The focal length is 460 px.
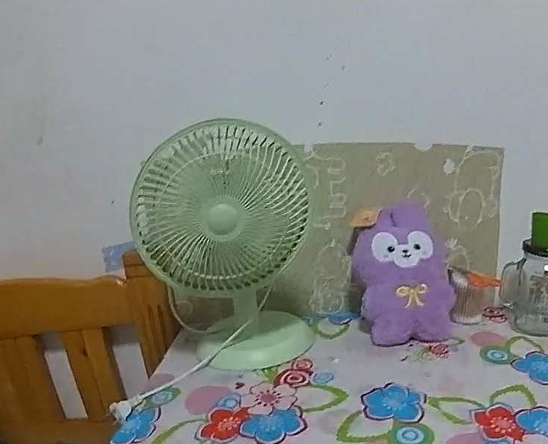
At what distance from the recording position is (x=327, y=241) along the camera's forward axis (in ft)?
2.46

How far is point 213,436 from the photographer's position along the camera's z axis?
0.44 meters

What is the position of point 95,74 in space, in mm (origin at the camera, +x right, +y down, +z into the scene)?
(-314, -273, 731)

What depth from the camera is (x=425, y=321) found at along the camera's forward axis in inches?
23.90

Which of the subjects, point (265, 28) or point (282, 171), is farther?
point (265, 28)

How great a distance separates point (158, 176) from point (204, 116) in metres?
0.24

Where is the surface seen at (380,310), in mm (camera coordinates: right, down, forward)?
(150, 124, 621)

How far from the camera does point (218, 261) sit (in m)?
0.53

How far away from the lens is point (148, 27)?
0.71 m

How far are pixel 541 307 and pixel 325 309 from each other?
358 millimetres

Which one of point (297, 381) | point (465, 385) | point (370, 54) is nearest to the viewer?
point (465, 385)

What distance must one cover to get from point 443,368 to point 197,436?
0.32 metres

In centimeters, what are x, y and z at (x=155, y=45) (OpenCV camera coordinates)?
(-20.6, -30.6, 71.7)

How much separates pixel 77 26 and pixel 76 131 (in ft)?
0.64

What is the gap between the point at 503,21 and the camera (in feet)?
2.17

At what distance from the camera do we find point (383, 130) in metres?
0.71

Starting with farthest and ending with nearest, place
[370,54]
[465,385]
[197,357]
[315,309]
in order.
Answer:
[315,309], [370,54], [197,357], [465,385]

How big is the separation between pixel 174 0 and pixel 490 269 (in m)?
0.72

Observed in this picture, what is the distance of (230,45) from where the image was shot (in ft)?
2.33

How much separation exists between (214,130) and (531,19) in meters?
0.57

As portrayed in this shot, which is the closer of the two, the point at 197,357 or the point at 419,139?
the point at 197,357

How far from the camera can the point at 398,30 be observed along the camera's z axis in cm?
68.4

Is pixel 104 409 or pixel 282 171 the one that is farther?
pixel 104 409
